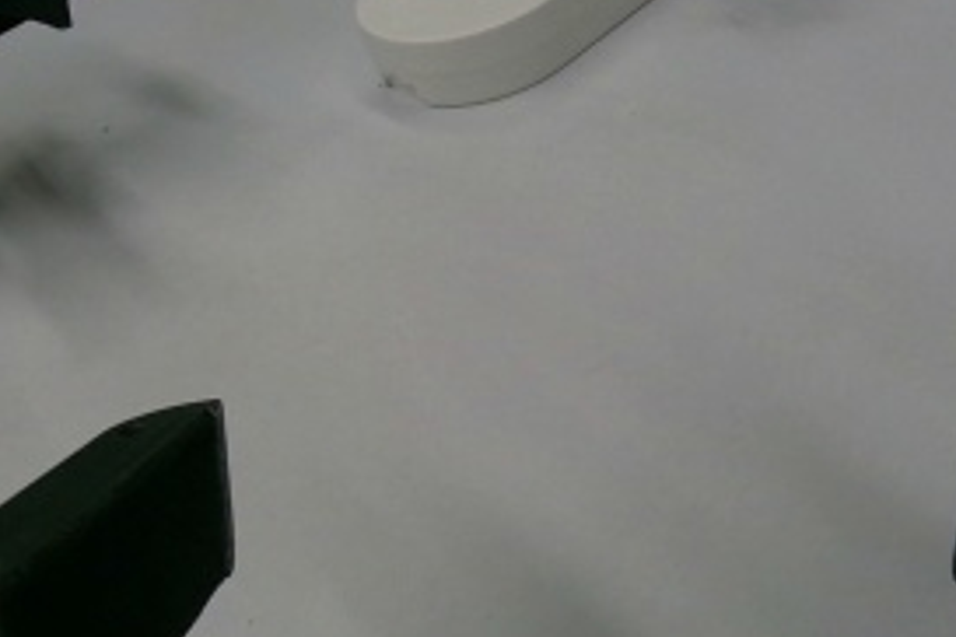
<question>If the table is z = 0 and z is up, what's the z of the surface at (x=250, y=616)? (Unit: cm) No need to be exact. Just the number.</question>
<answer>0</answer>
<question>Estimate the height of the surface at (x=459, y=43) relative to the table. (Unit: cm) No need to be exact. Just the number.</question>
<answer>3</answer>
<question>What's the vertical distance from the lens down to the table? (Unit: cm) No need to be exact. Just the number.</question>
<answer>17</answer>
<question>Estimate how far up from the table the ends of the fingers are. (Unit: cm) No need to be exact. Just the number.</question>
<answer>8</answer>
